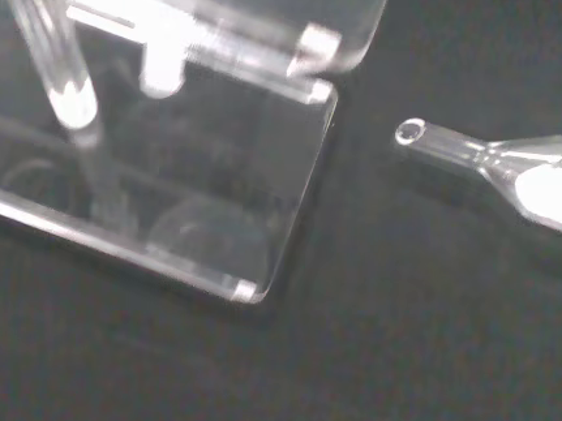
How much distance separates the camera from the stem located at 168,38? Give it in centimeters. 34.0 cm
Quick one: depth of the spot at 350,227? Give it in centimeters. 32.6 cm
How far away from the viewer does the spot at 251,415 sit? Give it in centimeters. 30.1 cm
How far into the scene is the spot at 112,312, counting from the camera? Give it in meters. 0.306 m
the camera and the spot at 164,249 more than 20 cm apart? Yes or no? yes
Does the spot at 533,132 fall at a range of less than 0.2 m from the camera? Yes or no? no
